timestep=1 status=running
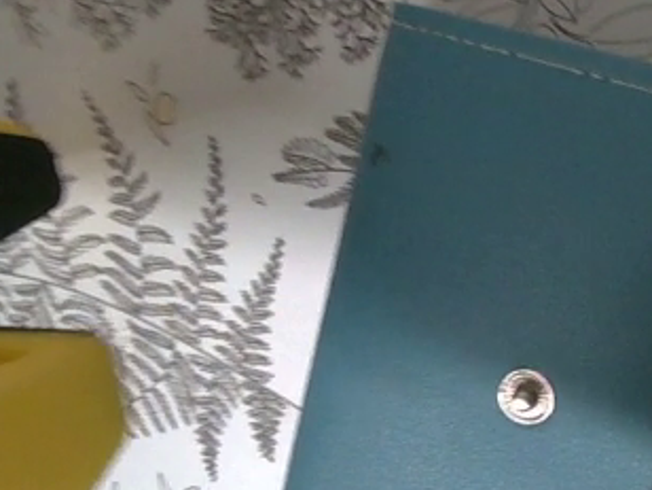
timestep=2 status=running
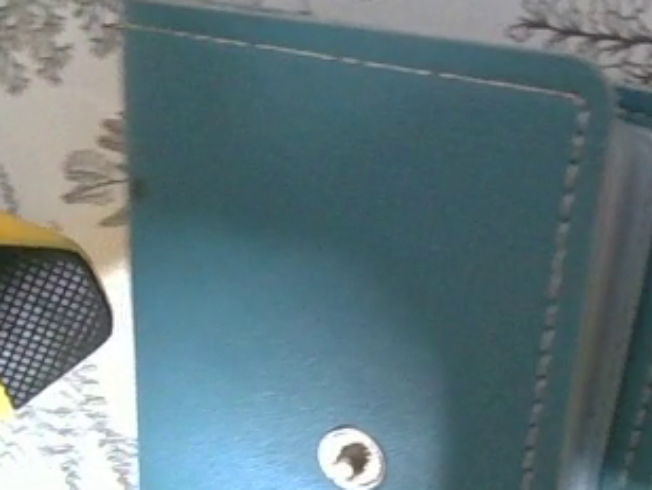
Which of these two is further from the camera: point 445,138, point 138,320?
point 138,320
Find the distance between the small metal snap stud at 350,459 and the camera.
102 mm
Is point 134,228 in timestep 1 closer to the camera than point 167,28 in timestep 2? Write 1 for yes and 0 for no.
0
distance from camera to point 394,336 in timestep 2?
94 mm
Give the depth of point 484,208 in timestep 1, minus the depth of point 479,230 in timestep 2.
39 mm
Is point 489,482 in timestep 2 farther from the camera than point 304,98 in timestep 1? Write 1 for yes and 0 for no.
0
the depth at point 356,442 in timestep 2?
101 mm
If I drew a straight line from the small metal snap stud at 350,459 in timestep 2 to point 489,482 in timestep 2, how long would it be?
19 mm
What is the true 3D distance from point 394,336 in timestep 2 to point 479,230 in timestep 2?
17 mm
